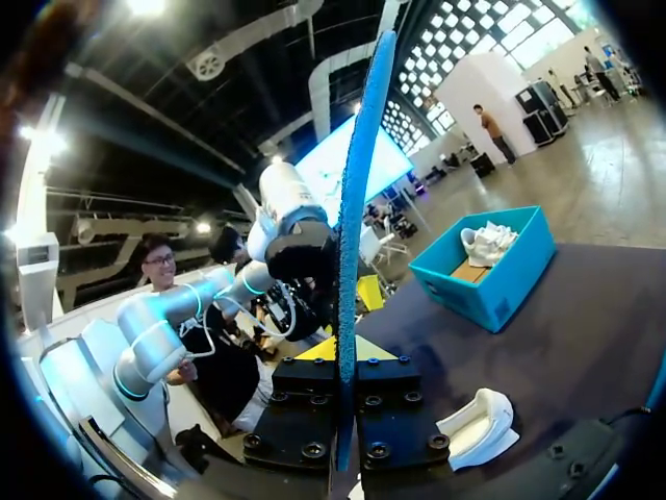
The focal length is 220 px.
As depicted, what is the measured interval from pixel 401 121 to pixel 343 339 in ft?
26.976

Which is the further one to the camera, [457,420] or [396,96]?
[396,96]

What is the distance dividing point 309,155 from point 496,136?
495.1 centimetres

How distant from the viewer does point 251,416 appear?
750 mm

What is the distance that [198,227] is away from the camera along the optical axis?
554.8cm

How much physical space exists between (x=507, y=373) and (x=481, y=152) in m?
6.502

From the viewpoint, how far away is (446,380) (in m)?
0.374

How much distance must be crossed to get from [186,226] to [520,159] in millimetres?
9141

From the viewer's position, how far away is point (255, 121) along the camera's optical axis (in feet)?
14.779

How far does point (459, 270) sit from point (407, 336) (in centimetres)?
30.9

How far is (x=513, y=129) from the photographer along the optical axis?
3.421 metres

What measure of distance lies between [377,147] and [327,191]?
0.554 meters

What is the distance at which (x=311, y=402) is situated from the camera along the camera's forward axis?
0.065m

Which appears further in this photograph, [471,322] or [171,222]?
[171,222]

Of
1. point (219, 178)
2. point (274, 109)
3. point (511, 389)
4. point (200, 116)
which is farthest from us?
point (219, 178)

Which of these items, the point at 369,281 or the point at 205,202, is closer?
the point at 369,281

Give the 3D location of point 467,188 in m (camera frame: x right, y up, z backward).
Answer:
(3.067, 1.741, -4.817)

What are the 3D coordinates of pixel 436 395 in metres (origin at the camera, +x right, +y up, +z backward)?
(0.183, -0.286, -0.358)

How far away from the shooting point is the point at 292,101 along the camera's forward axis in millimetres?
4601

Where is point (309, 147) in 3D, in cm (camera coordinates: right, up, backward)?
(-118.9, 339.3, -618.5)

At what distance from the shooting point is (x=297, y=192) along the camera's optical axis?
36.7cm

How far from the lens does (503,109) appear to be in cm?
329.6

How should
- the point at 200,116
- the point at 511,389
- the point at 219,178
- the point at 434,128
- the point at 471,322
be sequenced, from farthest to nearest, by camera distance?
the point at 434,128 > the point at 219,178 > the point at 200,116 > the point at 471,322 > the point at 511,389
